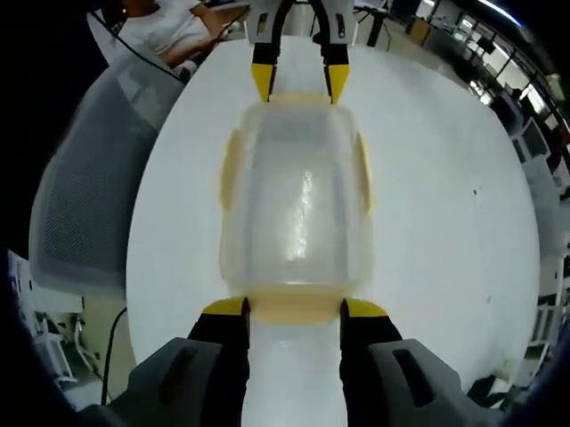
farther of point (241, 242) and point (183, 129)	point (183, 129)
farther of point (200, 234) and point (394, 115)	point (394, 115)
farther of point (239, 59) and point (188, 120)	point (239, 59)
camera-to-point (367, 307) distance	0.090 m
